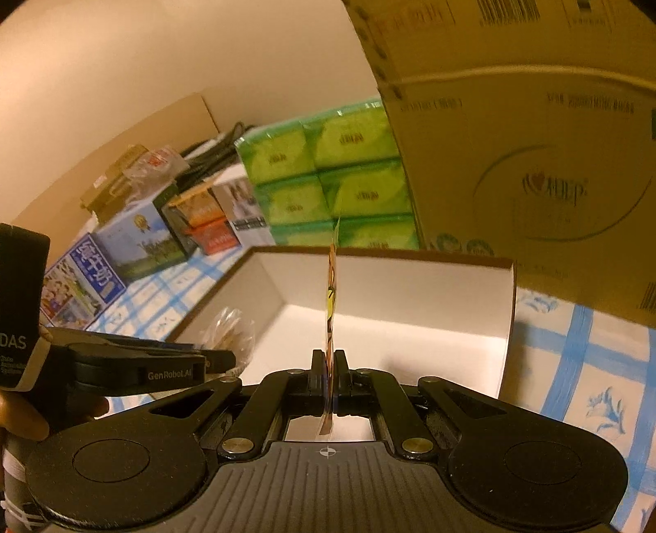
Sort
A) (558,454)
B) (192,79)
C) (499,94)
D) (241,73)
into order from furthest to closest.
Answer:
(192,79) > (241,73) > (499,94) > (558,454)

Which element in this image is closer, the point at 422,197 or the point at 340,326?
the point at 422,197

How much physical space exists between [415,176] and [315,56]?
86.6 centimetres

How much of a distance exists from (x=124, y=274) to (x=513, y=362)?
3.334 feet

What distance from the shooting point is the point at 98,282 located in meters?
0.747

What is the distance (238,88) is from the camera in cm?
123.9

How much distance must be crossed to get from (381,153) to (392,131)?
1.44 inches

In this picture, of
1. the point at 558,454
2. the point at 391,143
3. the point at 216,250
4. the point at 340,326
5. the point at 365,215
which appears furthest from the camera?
the point at 216,250

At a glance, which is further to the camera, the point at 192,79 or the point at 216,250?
the point at 192,79

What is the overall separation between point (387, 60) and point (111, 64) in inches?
70.33

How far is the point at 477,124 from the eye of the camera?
0.825 feet

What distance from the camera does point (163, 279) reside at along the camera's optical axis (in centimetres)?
76.1

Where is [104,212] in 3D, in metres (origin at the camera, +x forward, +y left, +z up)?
(1.094, 1.013, 0.321)

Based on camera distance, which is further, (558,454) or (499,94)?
(499,94)

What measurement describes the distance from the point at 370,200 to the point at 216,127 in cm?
161.8

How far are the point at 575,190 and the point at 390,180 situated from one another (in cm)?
24.9

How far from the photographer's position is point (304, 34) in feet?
2.709

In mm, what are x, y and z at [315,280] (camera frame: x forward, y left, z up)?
(407, 17, 4)

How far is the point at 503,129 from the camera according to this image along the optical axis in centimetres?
23.4

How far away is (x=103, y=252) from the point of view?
75.5 cm

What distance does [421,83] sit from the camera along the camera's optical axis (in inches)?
10.32

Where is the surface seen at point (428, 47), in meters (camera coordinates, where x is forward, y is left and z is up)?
(0.224, -0.099, 0.233)

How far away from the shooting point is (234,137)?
1343 mm
